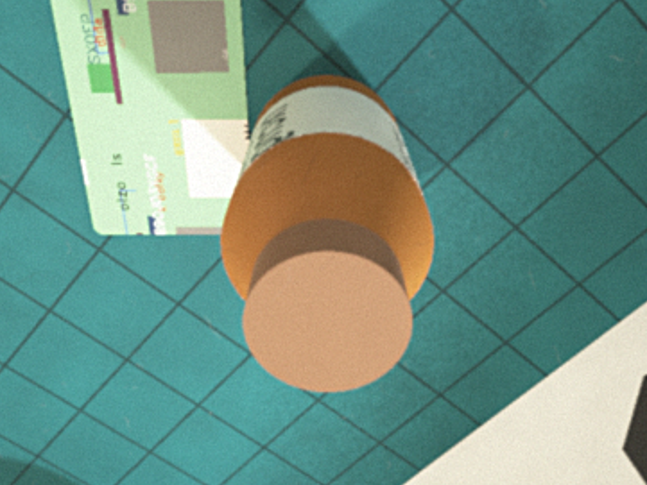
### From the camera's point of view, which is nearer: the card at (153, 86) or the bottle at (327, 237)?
the bottle

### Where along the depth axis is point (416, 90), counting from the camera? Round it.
19 centimeters

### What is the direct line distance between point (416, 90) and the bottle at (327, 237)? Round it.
10 centimeters

